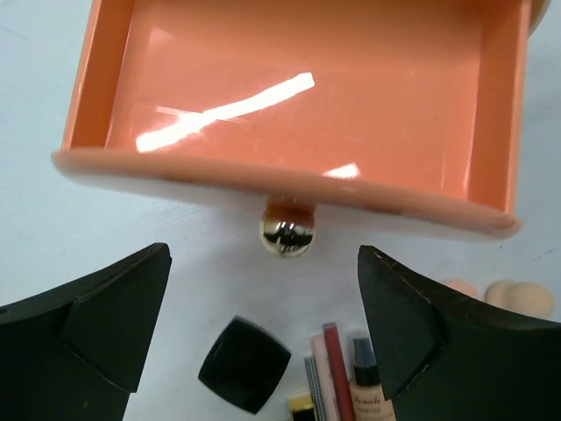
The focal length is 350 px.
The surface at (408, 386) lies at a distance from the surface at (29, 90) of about 0.42 meters.
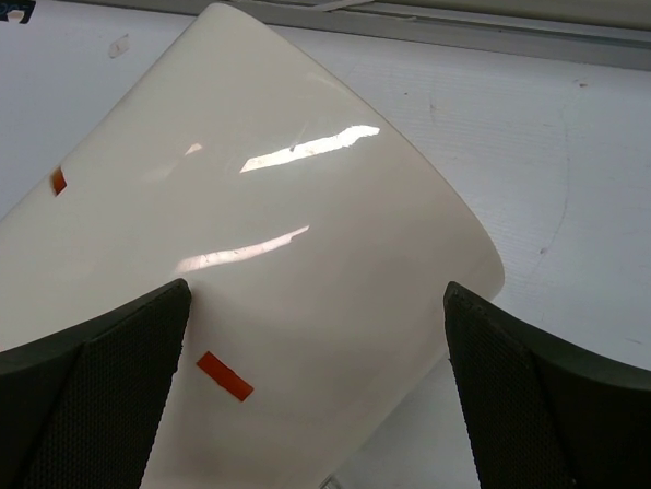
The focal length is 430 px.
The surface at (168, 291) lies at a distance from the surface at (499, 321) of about 0.10 meters.
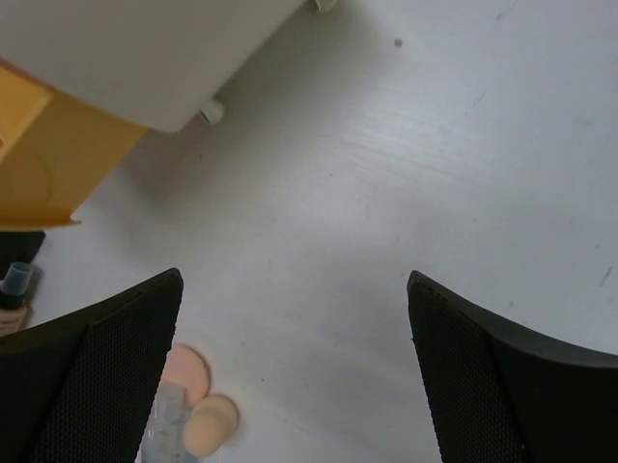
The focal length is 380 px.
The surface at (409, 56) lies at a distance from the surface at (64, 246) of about 0.36 meters.
